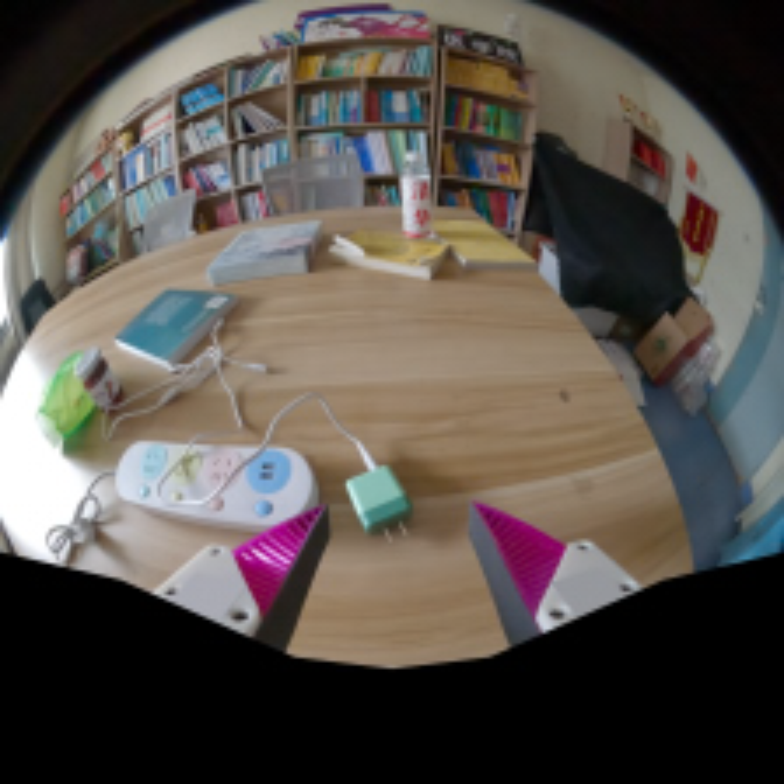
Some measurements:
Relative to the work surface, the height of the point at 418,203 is 4.0 inches.
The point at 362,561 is 0.0 inches above the work surface.
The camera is 10.0 inches above the work surface.
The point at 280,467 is 1.3 inches above the work surface.
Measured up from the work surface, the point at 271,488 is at 1.3 inches.
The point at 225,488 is 1.2 inches above the work surface.
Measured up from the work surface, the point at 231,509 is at 1.2 inches.
